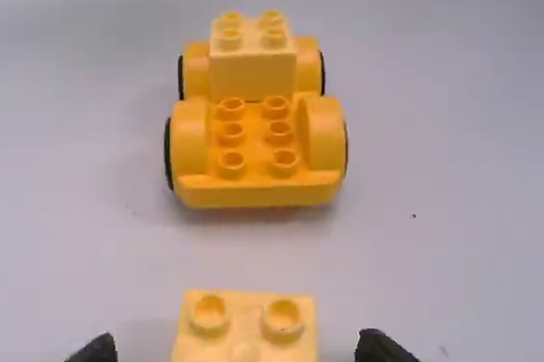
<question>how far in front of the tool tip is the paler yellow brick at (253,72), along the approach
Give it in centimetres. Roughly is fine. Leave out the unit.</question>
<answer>8</answer>
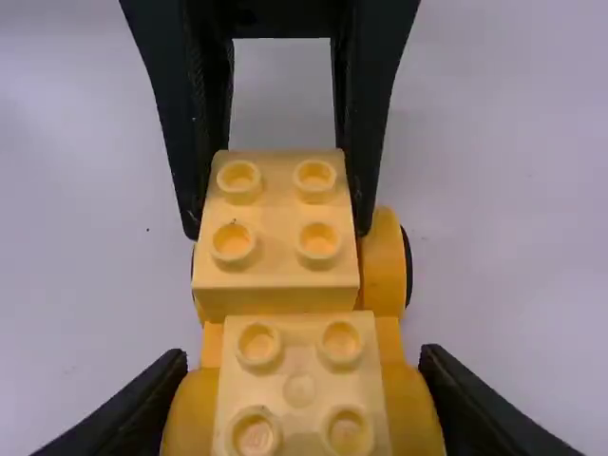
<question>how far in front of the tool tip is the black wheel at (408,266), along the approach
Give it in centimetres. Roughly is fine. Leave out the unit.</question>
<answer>2</answer>
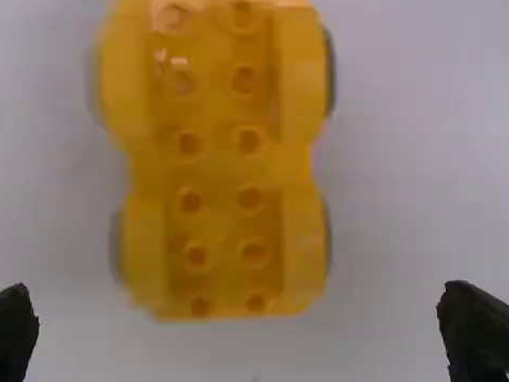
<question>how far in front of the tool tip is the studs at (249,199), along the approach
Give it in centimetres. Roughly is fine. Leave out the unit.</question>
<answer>3</answer>
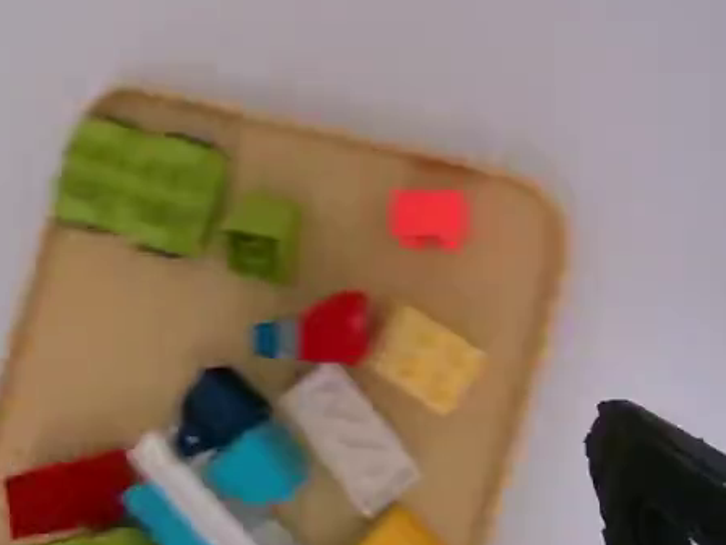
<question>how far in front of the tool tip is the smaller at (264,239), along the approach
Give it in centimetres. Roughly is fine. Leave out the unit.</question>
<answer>20</answer>
